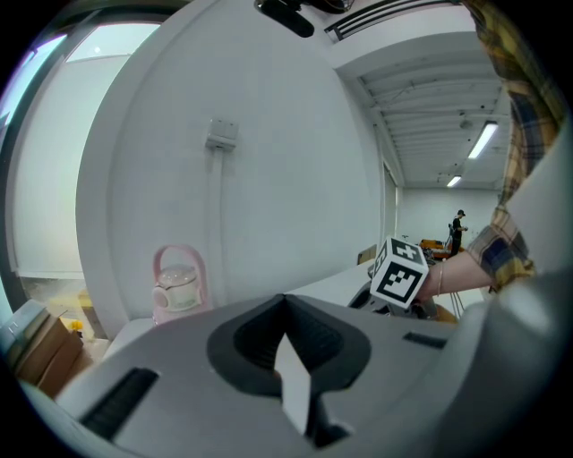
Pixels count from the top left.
Of the pair the pink bottle near (x=178, y=287) and the spot at (x=232, y=230), the one farther out is the spot at (x=232, y=230).
The Euclidean distance from the pink bottle near (x=178, y=287) to the spot at (x=163, y=212) measures 22.6 cm.
The camera sees the spot at (x=163, y=212) at a depth of 26.2 cm.
As for the spot at (x=393, y=194) and the spot at (x=224, y=117), the farther away is the spot at (x=393, y=194).
